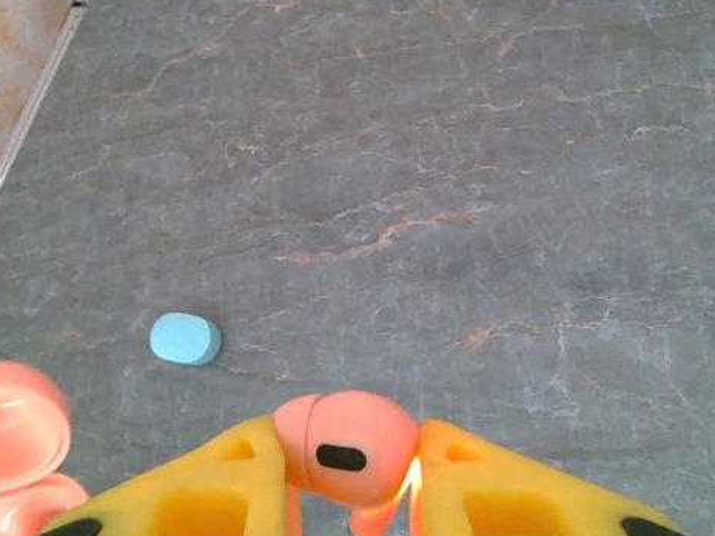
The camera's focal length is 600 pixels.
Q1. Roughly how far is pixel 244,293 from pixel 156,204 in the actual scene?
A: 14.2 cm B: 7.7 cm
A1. A: 14.2 cm

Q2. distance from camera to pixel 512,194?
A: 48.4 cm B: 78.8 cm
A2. A: 48.4 cm

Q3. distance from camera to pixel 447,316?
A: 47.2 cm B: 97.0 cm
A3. A: 47.2 cm

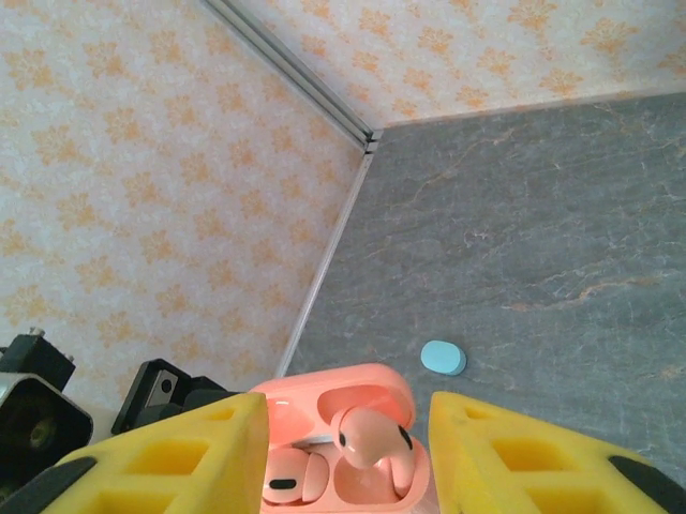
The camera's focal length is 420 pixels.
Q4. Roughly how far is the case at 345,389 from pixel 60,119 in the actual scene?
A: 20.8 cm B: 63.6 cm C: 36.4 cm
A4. B: 63.6 cm

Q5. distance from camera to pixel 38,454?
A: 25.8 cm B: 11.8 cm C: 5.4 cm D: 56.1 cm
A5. B: 11.8 cm

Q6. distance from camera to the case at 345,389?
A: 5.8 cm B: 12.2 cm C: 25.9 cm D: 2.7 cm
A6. B: 12.2 cm

